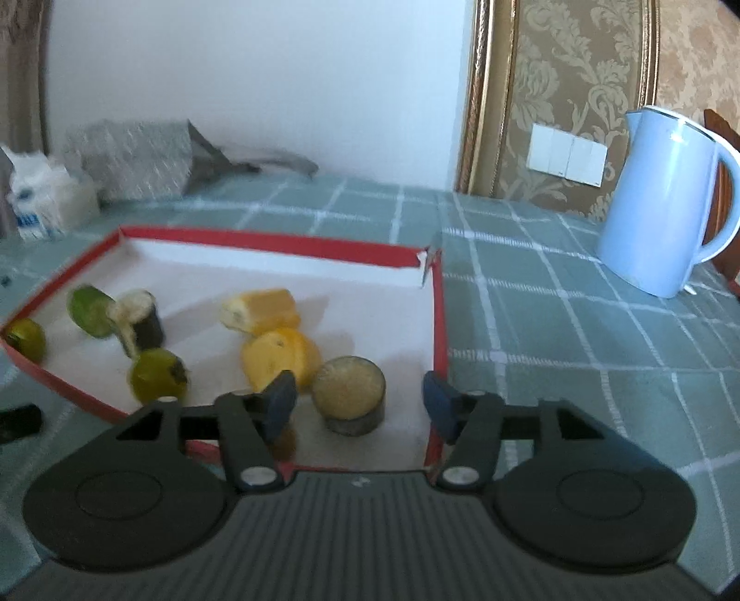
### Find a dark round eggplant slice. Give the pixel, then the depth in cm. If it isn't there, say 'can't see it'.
(349, 395), 16 centimeters

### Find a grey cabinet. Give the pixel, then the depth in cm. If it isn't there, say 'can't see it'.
can't see it

